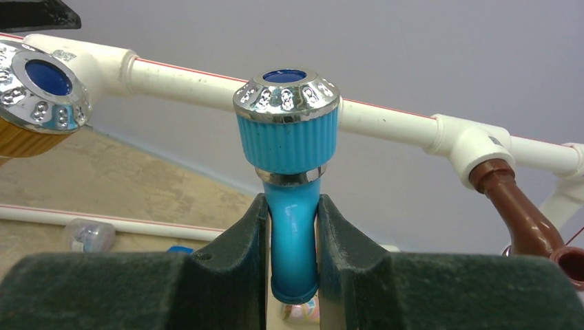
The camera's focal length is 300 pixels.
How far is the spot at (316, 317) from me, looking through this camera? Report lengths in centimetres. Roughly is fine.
46cm
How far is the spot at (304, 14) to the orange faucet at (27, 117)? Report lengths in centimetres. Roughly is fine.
48cm
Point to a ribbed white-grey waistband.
I don't see a ribbed white-grey waistband.
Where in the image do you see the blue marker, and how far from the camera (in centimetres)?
I don't see the blue marker anywhere in the frame.
